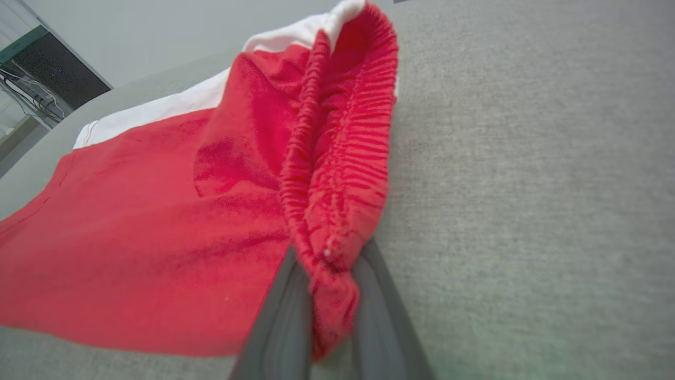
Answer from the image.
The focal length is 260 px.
- point (536, 362)–point (617, 128) distance (cm): 9.2
- point (484, 189) distance to camera (cm): 9.5
- front-most of point (590, 224), point (50, 234): point (590, 224)
- 3D distance between point (484, 189) and point (50, 234) (cm): 24.9
- Distance (point (347, 92), point (471, 107)) (cm): 6.2
